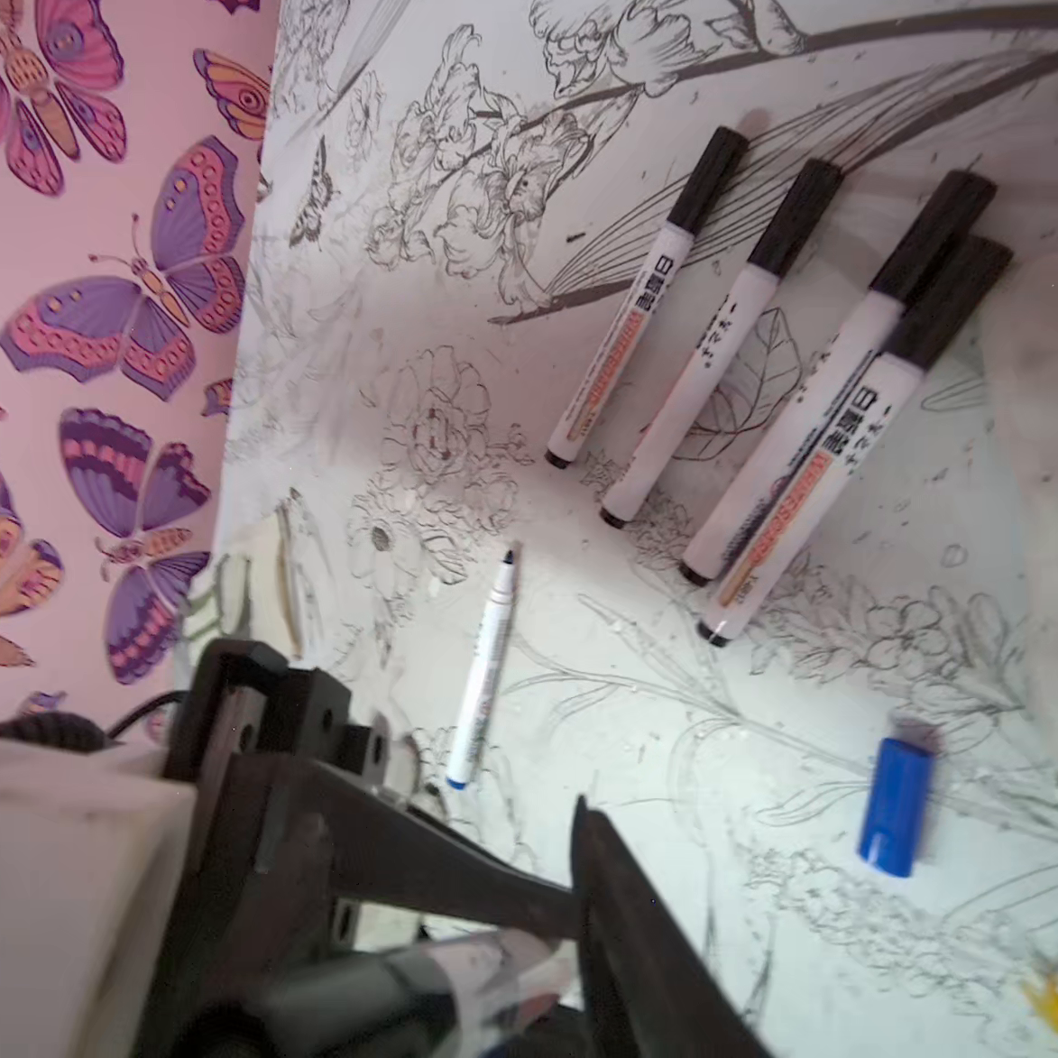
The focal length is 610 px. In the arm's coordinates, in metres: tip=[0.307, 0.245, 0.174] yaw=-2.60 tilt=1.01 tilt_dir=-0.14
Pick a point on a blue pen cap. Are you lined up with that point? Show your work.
Blue pen cap: at (898, 805)
Where the gripper would land if lowered vertically: (846, 712)
Offset right in the image ≈ 0.015 m
Offset up in the image ≈ -0.021 m
Image right, in the arm's axes = (cos(yaw), sin(yaw)) = (cos(-2.60), sin(-2.60)) = (-0.857, -0.516)
Image up, in the arm's axes = (-sin(yaw), cos(yaw)) = (0.516, -0.857)
Move = offset right × image right + offset up × image up = 0.015 × (-0.857, -0.516) + (-0.021) × (0.516, -0.857) = (-0.024, 0.010) m
Goal = tip + move = (0.307, 0.245) + (-0.024, 0.010) = (0.283, 0.255) m
Distance to move = √((-0.024)² + 0.010²) = 0.026 m
Lined up (within 0.02 m)? 0.026 ≥ 0.02, so no
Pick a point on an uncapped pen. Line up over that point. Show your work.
Uncapped pen: at (483, 670)
Where the gripper would land if lowered vertically: (846, 712)
Offset right in the image ≈ -0.164 m
Offset up in the image ≈ -0.006 m (measured parallel to the ground, though from here the point appears above the landing spot)
Image right, in the arm's axes = (cos(yaw), sin(yaw)) = (cos(-2.60), sin(-2.60)) = (-0.857, -0.516)
Image up, in the arm's axes = (-sin(yaw), cos(yaw)) = (0.516, -0.857)
Move = offset right × image right + offset up × image up = -0.164 × (-0.857, -0.516) + (-0.006) × (0.516, -0.857) = (0.137, 0.090) m
Goal = tip + move = (0.307, 0.245) + (0.137, 0.090) = (0.444, 0.335) m
Distance to move = √(0.137² + 0.090²) = 0.164 m
Lined up already (within 0.02 m)? 0.164 ≥ 0.02, so no
